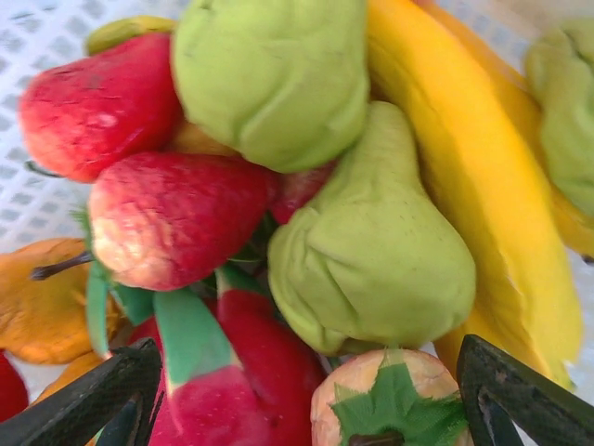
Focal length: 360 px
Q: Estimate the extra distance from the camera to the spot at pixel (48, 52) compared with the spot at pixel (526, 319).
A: 0.044 metres
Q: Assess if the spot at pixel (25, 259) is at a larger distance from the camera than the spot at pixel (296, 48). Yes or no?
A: yes
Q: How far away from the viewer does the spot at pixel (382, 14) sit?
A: 0.125 metres
